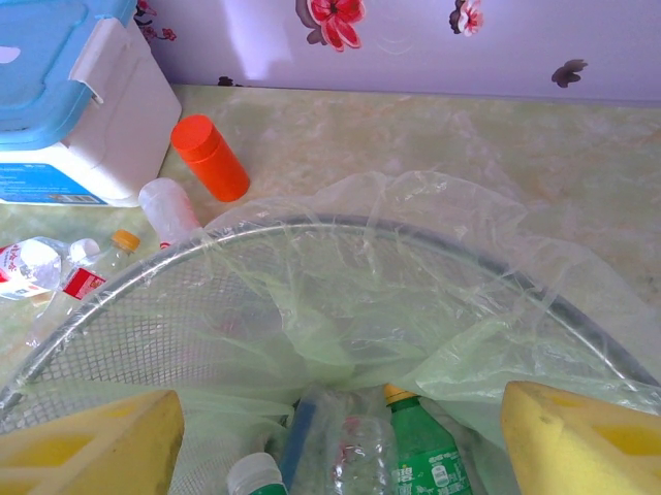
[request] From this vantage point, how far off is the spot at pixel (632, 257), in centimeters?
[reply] Looks like 40.3 centimeters.
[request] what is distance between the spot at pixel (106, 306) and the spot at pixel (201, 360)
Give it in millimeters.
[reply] Straight line: 75 millimeters.
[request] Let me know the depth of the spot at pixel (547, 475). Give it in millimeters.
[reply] Its depth is about 74 millimeters.
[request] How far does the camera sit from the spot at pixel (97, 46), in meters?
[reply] Looks like 0.421 meters.
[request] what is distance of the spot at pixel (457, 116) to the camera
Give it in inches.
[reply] 20.3 inches or so.
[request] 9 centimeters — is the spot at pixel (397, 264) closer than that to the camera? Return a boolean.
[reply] False
